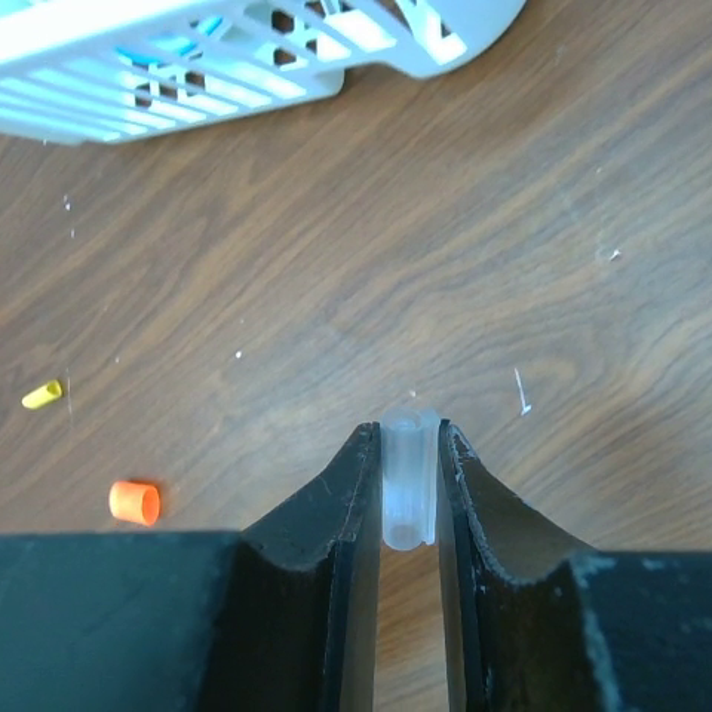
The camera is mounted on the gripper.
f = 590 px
[request] If a loop walks image rows from top to bottom, which of the yellow cap @ [49, 392] or the orange cap @ [134, 500] does it hit last?
[reply] The orange cap
[request] If this image were projected onto a see-through screen, is the orange cap @ [134, 500] on the left or right for viewers behind the screen?
[reply] Right
[request] If one sentence says the yellow cap @ [49, 392] is not left of centre and another says the yellow cap @ [49, 392] is not right of centre, which sentence is correct, the first or the second?
[reply] The second
